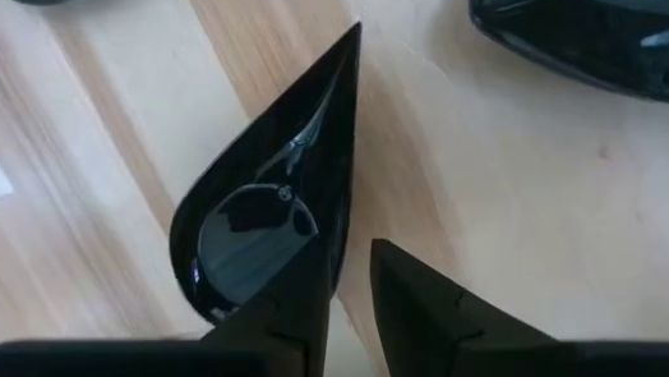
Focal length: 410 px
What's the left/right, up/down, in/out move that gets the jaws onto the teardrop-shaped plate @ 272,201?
2.0 cm left, 1.3 cm up and 0.5 cm forward to reach the teardrop-shaped plate @ 272,201.

